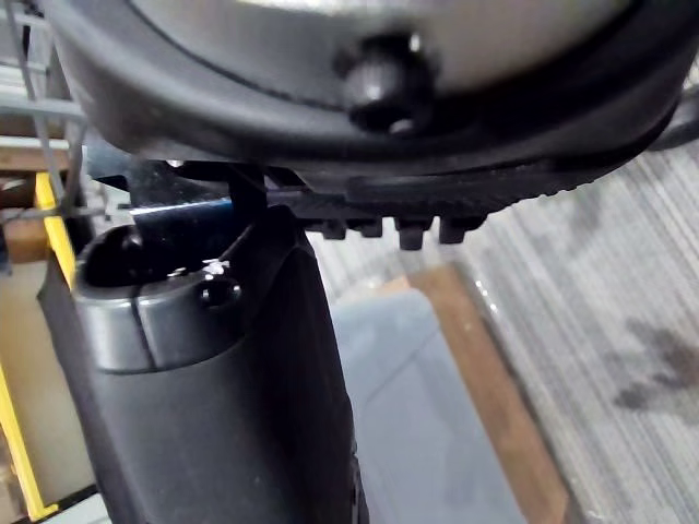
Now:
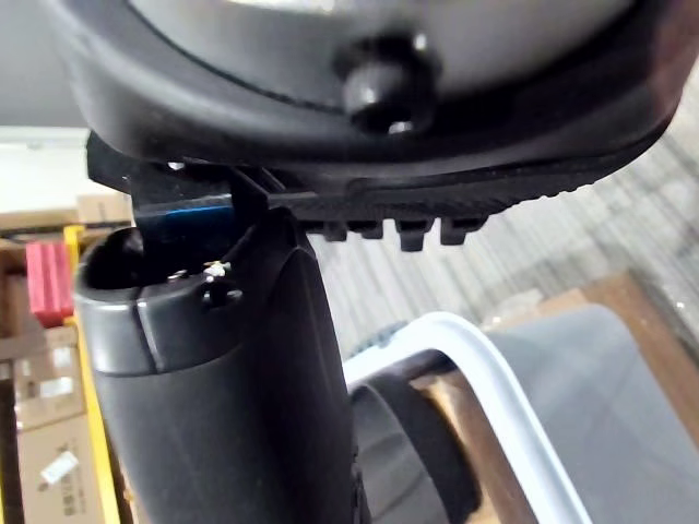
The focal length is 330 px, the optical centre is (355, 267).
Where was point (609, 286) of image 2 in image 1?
[433, 275]
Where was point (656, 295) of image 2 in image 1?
[469, 282]
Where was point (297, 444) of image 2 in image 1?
on the gripper
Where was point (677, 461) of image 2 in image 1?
[469, 412]
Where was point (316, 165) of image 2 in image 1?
on the gripper
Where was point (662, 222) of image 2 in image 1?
hidden
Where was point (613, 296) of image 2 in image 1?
[432, 282]
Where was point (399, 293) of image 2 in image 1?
hidden
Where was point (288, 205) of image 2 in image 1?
on the gripper
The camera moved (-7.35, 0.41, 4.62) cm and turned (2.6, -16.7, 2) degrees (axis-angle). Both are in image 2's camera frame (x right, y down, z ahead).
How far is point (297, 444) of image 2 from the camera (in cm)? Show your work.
In image 1: it moves with the camera, so can't triangulate
Depth by eye ≈ 6.3 cm
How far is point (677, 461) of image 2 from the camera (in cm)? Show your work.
In image 1: (469, 412)
Lens distortion: too large to triangulate
Depth by eye ≈ 43.3 cm
